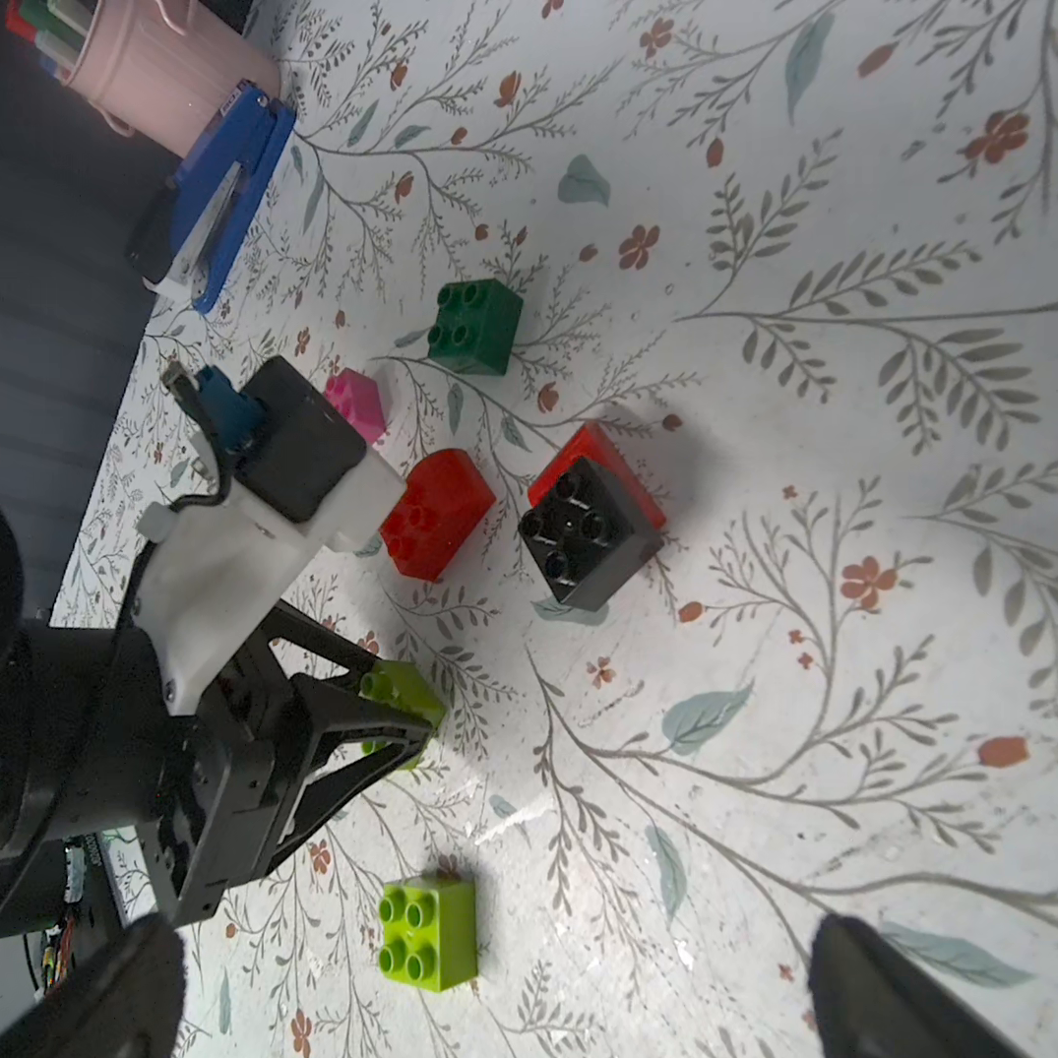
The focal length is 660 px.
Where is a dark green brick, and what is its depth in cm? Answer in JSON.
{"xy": [473, 325], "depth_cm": 27.6}
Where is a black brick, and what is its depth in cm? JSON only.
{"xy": [586, 540], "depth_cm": 19.9}
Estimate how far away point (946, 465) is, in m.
0.173
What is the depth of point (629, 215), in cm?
25.5
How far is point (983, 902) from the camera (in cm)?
15.4
